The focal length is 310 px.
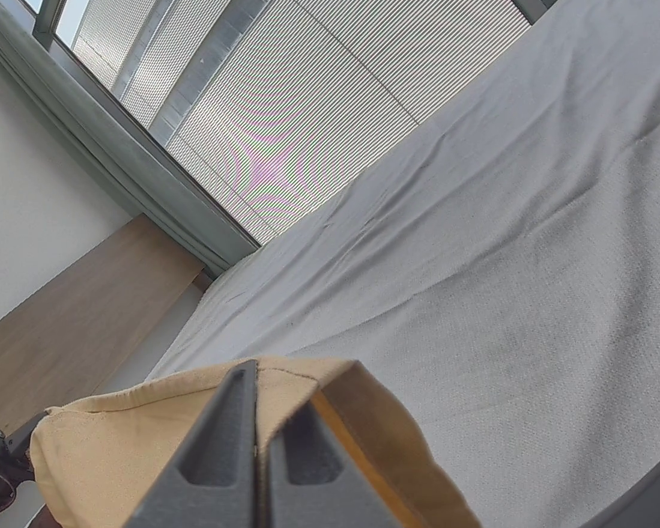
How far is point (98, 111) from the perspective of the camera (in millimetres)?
960

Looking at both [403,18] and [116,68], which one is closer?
[403,18]

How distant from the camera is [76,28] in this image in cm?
87.8

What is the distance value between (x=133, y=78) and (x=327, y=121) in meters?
0.896

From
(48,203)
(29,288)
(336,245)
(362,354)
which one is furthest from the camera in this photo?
(48,203)

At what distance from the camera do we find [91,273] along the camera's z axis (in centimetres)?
95.3

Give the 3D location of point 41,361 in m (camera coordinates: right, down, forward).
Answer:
(-0.864, 0.358, 0.704)

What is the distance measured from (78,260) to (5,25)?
1.298m

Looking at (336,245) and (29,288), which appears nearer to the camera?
(336,245)

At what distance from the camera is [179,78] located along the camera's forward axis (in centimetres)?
99.7

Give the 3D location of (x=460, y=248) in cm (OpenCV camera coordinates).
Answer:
(14.9, -1.3, 35.3)

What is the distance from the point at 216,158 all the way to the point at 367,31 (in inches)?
30.37

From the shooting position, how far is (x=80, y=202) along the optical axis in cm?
106.8

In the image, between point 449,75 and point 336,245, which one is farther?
point 449,75

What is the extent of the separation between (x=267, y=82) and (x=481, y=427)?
1130 mm

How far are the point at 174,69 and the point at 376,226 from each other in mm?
1068

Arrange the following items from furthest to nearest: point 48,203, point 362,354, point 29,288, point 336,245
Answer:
point 48,203 > point 29,288 > point 336,245 > point 362,354

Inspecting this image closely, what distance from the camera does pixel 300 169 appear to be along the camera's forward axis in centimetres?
115.3

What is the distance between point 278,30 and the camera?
2.829ft

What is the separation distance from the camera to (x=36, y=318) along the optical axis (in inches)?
29.14

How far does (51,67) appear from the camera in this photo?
82.6 cm

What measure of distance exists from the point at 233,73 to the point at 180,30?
0.971 feet

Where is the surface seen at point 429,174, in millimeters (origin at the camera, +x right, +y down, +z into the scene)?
(188, -157, 557)
